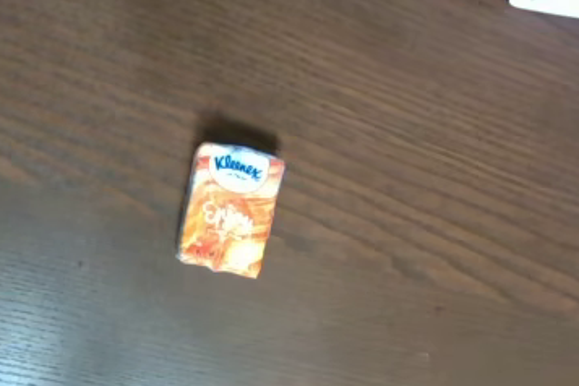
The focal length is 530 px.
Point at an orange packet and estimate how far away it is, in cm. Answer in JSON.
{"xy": [239, 174], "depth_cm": 31.1}
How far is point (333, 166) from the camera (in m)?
0.353
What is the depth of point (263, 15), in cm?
32.7
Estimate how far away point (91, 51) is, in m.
0.312
